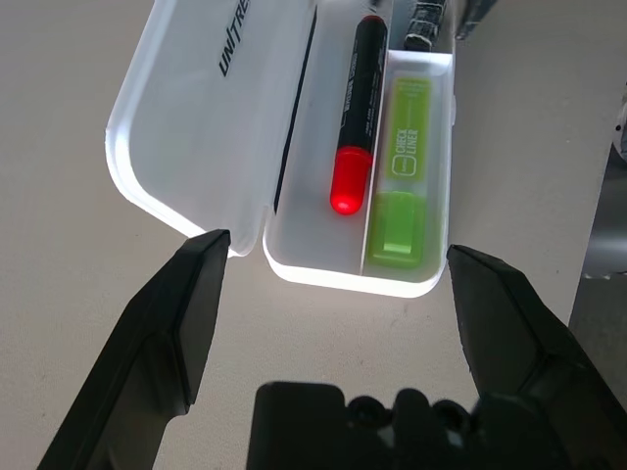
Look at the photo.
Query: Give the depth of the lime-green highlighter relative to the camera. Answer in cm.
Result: 18.4 cm
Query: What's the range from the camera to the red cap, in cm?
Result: 19.0 cm
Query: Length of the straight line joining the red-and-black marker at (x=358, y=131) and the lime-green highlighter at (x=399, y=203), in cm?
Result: 4.3 cm
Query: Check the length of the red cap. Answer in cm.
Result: 3.4 cm
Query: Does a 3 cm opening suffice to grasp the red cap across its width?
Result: yes
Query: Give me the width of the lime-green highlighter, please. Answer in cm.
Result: 2.3 cm
